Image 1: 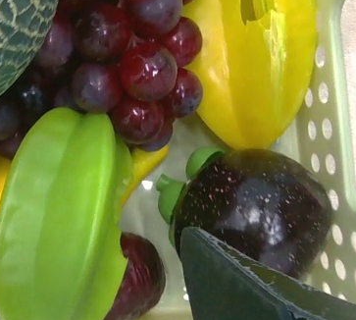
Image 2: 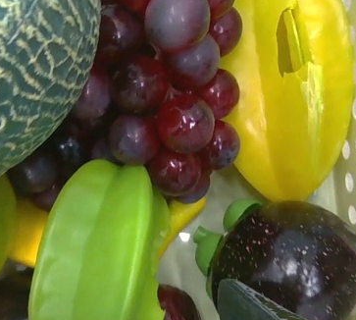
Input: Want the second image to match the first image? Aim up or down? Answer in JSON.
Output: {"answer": "down"}
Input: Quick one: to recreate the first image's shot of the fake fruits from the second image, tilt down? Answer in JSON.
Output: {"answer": "yes"}
